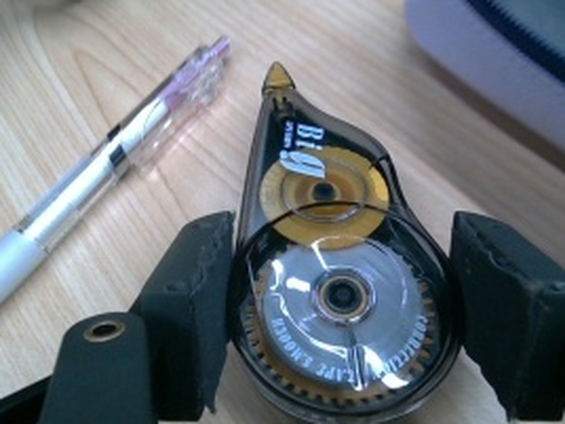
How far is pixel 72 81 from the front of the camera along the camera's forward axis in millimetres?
170

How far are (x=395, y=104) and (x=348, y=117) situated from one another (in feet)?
0.056

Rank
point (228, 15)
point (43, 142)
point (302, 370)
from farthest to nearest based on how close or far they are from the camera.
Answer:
point (228, 15), point (43, 142), point (302, 370)

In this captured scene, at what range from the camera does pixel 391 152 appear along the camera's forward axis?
143 mm

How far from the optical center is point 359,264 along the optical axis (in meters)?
0.089

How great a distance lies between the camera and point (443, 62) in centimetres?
14.3

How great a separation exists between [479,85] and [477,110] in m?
0.019

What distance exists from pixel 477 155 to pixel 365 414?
0.308 feet

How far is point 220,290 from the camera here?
8.5 cm

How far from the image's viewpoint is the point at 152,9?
0.191 m

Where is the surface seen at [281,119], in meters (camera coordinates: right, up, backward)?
(0.000, 0.023, -0.115)

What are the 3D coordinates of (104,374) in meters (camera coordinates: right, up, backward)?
(-0.023, -0.021, -0.059)

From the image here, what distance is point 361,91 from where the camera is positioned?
6.24 inches

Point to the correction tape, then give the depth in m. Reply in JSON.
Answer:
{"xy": [334, 283], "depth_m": 0.088}

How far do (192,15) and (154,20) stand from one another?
0.015 m

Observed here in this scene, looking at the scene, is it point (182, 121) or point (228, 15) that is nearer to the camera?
point (182, 121)

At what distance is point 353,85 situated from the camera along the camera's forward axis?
0.160 metres

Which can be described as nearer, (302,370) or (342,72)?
(302,370)
